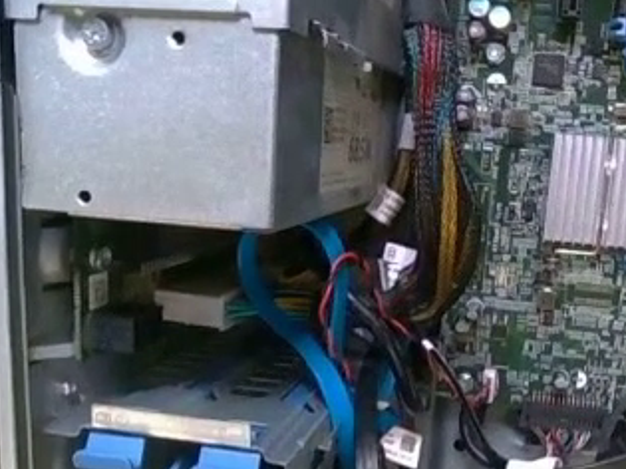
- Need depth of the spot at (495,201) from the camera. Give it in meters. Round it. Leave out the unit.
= 0.31
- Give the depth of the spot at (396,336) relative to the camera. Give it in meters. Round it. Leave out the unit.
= 0.25
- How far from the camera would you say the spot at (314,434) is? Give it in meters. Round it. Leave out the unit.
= 0.22
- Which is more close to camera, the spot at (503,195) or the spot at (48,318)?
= spot at (48,318)
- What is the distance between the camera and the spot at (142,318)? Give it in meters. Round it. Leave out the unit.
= 0.22
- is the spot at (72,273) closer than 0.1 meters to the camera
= no
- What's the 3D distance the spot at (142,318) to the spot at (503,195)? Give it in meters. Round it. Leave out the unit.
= 0.15
